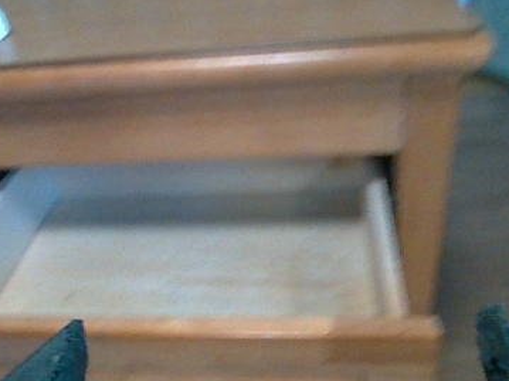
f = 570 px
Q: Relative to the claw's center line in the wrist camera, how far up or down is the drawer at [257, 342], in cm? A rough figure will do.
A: down: 15 centimetres
